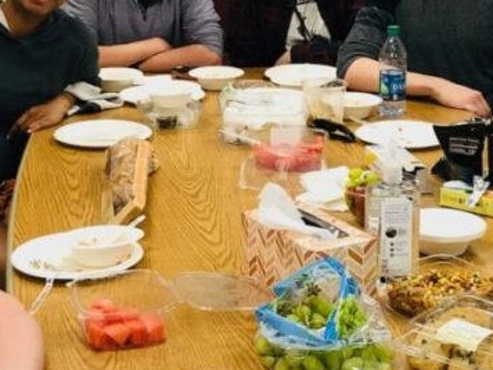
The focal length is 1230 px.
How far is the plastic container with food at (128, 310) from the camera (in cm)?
178.6
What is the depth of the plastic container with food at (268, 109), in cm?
296.3
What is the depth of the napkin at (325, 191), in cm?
236.3
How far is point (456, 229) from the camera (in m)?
2.076
